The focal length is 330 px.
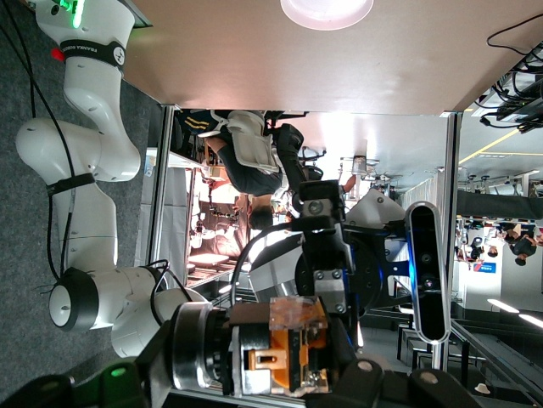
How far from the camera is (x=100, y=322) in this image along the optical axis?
0.550 meters

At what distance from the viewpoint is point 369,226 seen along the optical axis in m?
0.318

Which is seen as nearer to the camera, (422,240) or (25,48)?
(422,240)

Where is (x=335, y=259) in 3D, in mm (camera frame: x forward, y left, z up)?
(243, -45, -38)

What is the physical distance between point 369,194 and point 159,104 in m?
1.354

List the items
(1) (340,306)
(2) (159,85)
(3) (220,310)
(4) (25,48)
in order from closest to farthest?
(3) (220,310), (1) (340,306), (4) (25,48), (2) (159,85)

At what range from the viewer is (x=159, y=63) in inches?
41.07

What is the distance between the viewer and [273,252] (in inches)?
12.37

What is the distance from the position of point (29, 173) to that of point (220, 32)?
2.038ft

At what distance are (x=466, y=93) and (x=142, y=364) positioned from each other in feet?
4.173

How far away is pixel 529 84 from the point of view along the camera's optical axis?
993mm

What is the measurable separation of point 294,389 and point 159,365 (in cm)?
5.3

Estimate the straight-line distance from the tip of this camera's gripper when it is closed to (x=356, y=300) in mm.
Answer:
114

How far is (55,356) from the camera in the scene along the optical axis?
1013 mm

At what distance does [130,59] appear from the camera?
1038 millimetres

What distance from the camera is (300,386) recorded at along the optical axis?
0.127 metres

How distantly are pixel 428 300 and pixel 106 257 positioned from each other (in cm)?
55.6

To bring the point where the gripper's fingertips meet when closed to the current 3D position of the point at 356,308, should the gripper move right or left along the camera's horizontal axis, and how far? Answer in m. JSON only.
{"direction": "right", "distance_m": 0.073}

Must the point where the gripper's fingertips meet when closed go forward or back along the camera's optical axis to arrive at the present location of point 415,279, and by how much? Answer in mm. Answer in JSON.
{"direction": "forward", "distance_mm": 107}

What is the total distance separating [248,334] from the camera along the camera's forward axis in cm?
13.0

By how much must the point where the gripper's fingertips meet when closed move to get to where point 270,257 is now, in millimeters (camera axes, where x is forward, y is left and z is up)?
(151, -6, 15)

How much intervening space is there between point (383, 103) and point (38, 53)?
43.30 inches

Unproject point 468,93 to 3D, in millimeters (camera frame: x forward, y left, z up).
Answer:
(1097, -655, 383)

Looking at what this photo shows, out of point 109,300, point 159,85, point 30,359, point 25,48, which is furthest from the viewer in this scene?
point 159,85

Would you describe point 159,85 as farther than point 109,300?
Yes

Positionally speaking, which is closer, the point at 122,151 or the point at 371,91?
the point at 122,151

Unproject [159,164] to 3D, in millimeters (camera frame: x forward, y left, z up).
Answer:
(1442, 502, 190)
